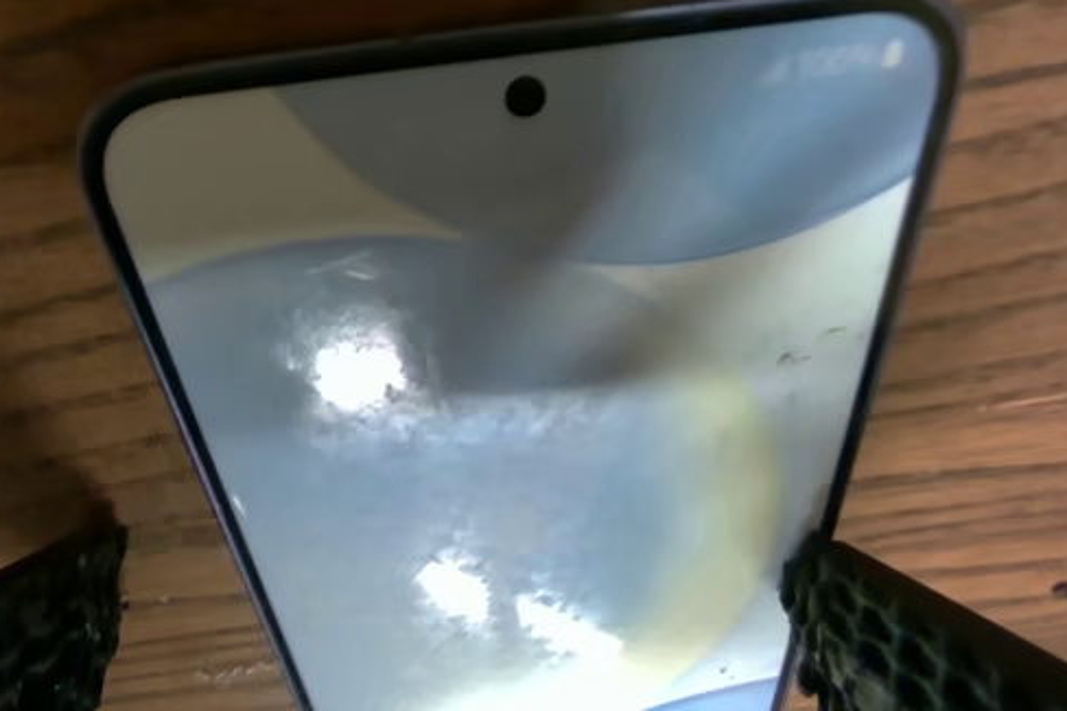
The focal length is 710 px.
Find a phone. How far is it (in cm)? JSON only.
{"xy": [512, 250], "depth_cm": 7.1}
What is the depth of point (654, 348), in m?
0.08
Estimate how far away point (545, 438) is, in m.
0.08
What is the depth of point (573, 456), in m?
0.08
